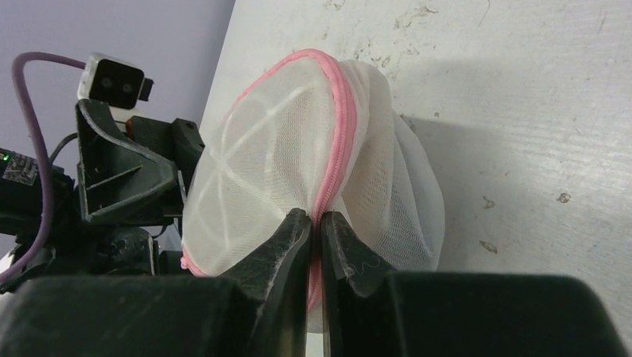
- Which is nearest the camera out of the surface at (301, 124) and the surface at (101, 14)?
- The nearer one is the surface at (301, 124).
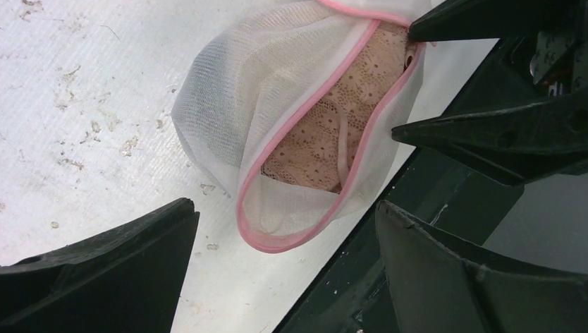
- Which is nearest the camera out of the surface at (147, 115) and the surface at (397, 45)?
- The nearer one is the surface at (397, 45).
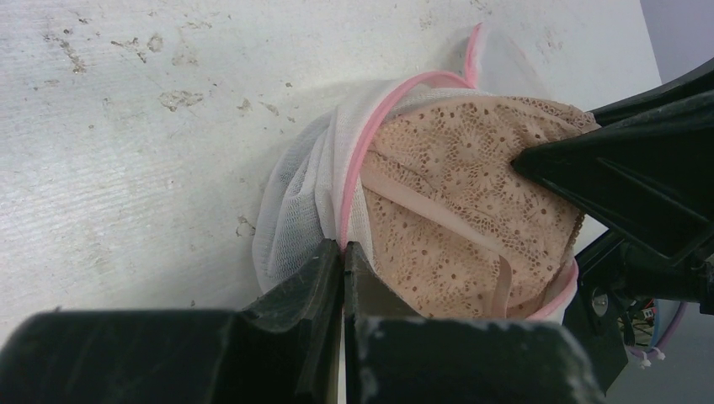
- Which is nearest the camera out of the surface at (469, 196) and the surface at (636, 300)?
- The nearer one is the surface at (469, 196).
